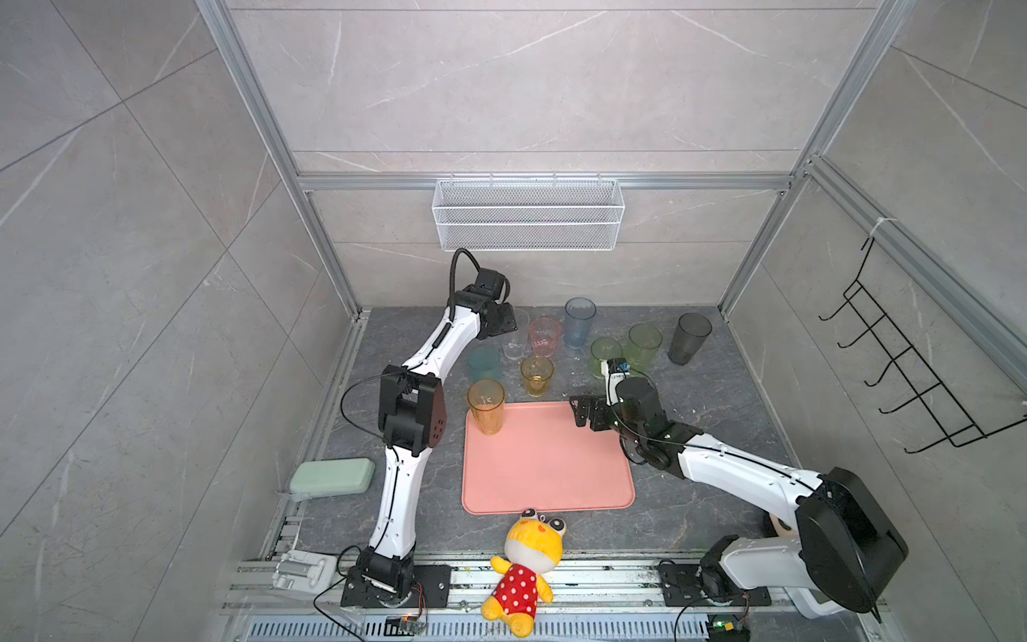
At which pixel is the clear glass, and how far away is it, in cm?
(513, 351), 109.4 cm
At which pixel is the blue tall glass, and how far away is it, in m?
(579, 315), 1.034 m
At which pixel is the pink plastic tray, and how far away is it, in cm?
(538, 452), 92.7 cm
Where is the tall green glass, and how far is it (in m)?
(644, 342), 0.998 m
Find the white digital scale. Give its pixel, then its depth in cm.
(804, 599), 70.1 cm
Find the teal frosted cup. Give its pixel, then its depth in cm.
(480, 366), 94.4 cm
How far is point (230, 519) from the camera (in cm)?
76.1
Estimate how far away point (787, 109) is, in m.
0.843
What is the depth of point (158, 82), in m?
0.603
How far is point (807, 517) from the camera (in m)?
0.427
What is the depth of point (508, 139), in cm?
87.8
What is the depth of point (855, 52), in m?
0.760
